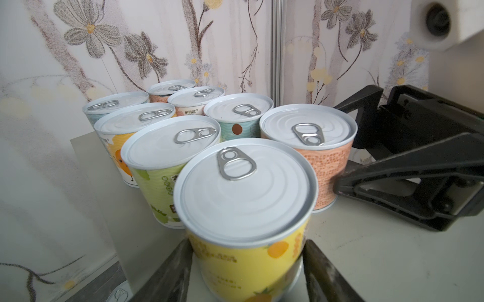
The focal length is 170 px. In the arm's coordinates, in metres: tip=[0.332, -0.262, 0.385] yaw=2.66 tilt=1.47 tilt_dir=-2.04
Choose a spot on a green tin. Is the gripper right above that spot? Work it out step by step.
Green tin: at (162, 188)
Going straight down, the gripper lands at: (246, 246)
Gap right in the image ≈ -0.055 m
Gap up in the image ≈ 0.032 m
Image right, in the arm's axes = (cos(yaw), sin(yaw)) = (cos(2.66), sin(2.66)) = (-0.886, 0.463)
Image up, in the arm's axes = (-sin(yaw), cos(yaw)) = (-0.463, -0.886)
Move = gap right * image right + gap up * image up = -0.055 * (-0.886, 0.463) + 0.032 * (-0.463, -0.886) = (0.034, -0.054) m
Target = tip + move = (0.332, -0.262) + (0.034, -0.054) = (0.366, -0.316) m
Length of the move = sqrt(0.034^2 + (-0.054)^2) = 0.064 m
Lined up (within 0.02 m)? 0.064 >= 0.02, so no
